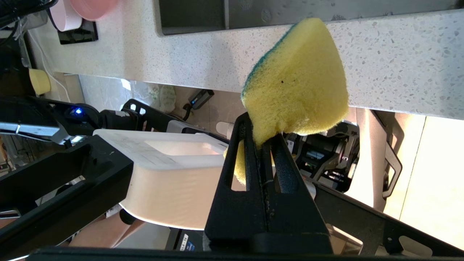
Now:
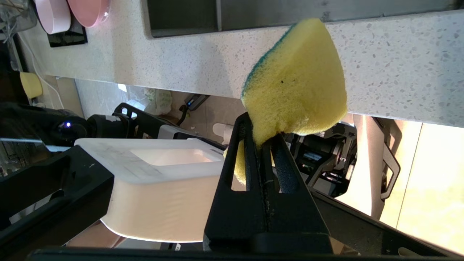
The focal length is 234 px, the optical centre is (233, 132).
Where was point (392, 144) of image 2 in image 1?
[394, 144]
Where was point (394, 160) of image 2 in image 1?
[396, 158]
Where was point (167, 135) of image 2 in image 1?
[176, 129]
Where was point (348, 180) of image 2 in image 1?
[350, 179]
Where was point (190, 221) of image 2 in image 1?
[201, 209]
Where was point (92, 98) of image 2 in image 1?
[96, 96]
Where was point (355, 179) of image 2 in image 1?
[357, 176]
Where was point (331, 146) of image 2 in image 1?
[334, 145]
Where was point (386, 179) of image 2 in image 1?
[388, 178]
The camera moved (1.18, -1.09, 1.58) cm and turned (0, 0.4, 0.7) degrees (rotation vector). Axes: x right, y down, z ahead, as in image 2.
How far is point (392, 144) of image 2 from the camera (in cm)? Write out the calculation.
In image 1: (394, 144)
Lens distortion: small
With the camera's turn undone = (394, 144) rotated by (0, -0.4, -0.7) degrees = (392, 142)
Disparity in y = 142 - 144 = -2 px, too small to triangulate
Depth ≈ 107.1 cm
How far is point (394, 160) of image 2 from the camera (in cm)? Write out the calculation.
In image 1: (396, 158)
Lens distortion: small
With the camera's turn undone = (396, 158) rotated by (0, -0.4, -0.7) degrees = (394, 156)
Disparity in y = 156 - 160 = -4 px, too small to triangulate
Depth ≈ 88.8 cm
